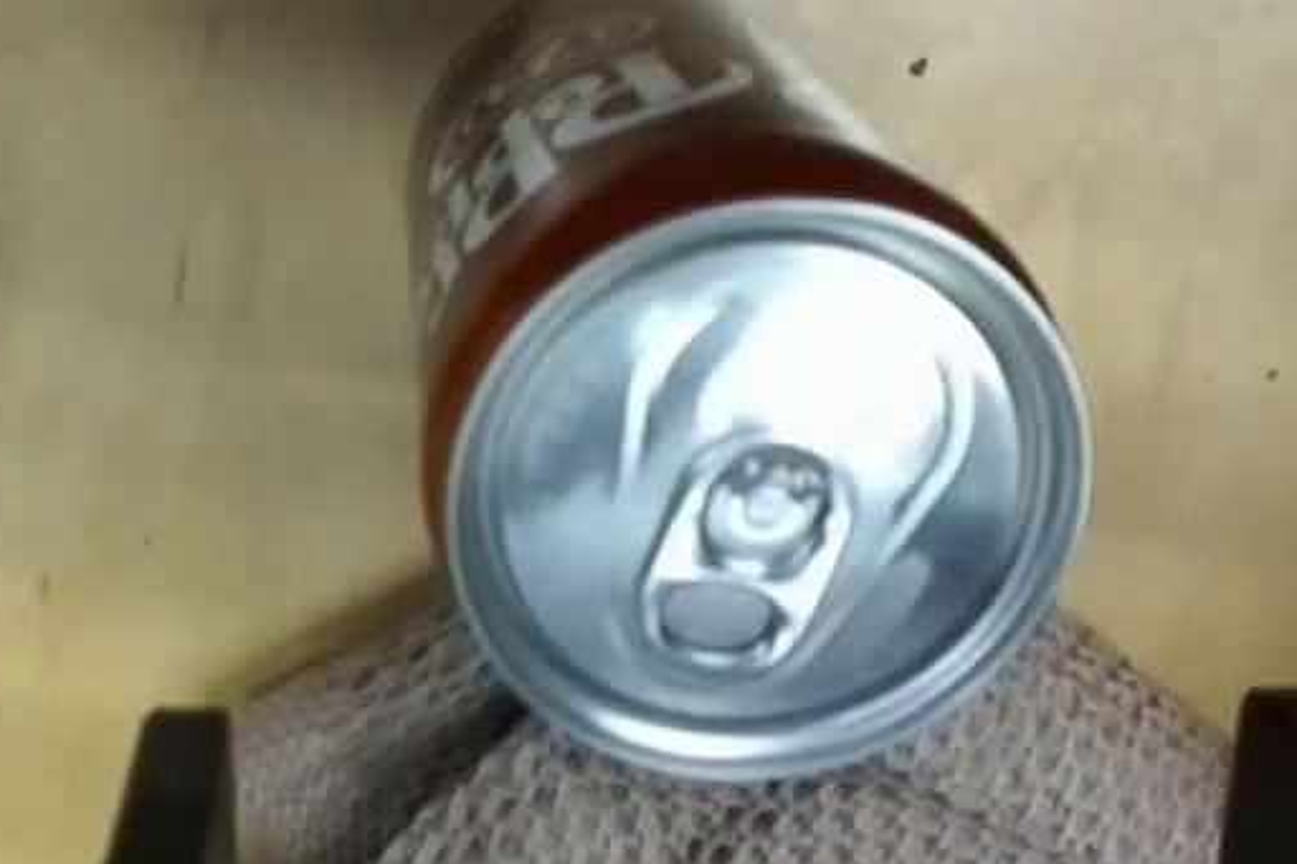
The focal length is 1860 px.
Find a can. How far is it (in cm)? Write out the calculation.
Pixel: (756, 404)
Opposite edges: (484, 642), (900, 165)
Span in pixels = sqrt((900 - 484)^2 + (642 - 165)^2) = 633 px
True span: about 5.0 cm
Depth = focal length * true span / span in pixels = 1860 * 5.0 / 633 = 14.7 cm
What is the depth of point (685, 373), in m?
0.14
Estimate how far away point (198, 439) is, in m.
0.26
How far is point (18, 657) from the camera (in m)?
0.28
